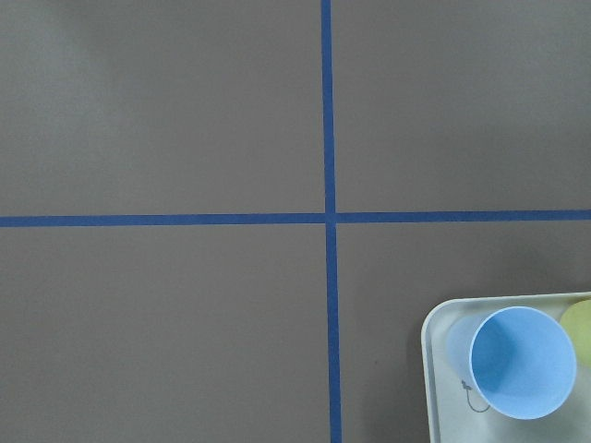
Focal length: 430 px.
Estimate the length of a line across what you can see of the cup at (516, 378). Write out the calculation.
Actual size ≈ 8.3 cm
Edge pixels: (501, 309), (525, 419)
Apparent size = √((525 − 501)² + (419 − 309)²) = 113 px
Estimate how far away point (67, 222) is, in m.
0.404
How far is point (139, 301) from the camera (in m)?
0.392
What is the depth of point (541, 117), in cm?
42.1
